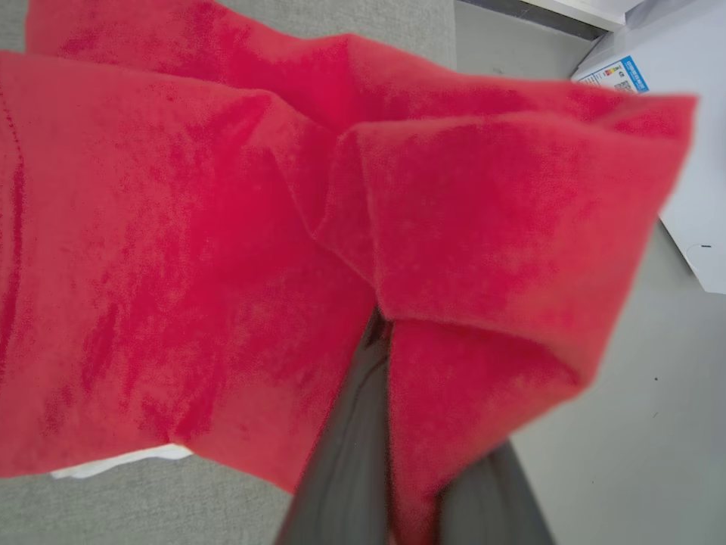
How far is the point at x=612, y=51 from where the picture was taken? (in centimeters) I'd say 53.7 centimeters.
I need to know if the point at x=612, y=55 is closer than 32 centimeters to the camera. No
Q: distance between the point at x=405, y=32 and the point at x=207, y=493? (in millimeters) Just about 262 millimeters.
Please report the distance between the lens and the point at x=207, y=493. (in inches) Roughly 7.4 inches from the viewpoint.
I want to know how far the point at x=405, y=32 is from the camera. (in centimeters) About 20.1 centimeters from the camera.
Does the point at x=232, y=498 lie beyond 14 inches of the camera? No
